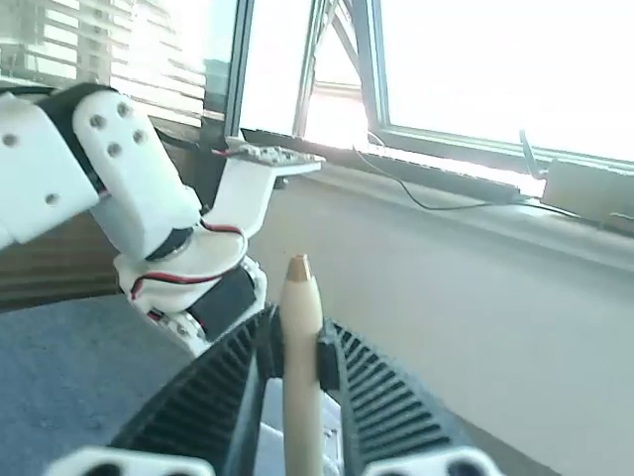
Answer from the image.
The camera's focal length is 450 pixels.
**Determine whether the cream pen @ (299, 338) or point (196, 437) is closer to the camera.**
point (196, 437)

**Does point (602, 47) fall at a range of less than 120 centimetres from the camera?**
Yes

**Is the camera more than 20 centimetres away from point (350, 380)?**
No

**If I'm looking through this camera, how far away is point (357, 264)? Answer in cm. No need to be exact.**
64

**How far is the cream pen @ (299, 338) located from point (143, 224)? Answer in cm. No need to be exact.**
10

